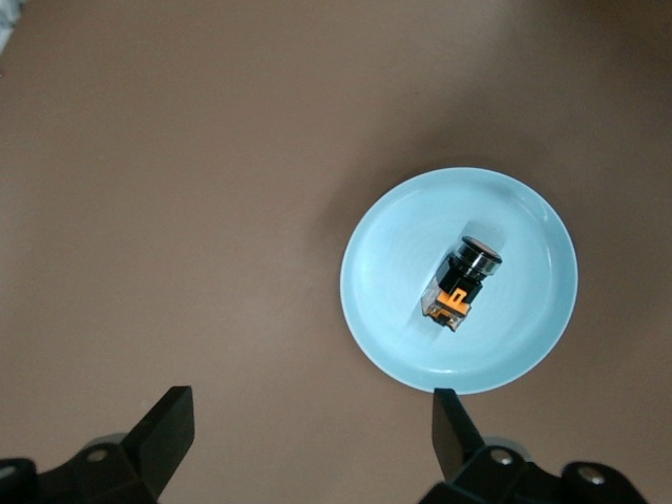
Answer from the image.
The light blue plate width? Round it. Approx. 18 centimetres
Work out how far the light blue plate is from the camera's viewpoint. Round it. Approx. 34 centimetres
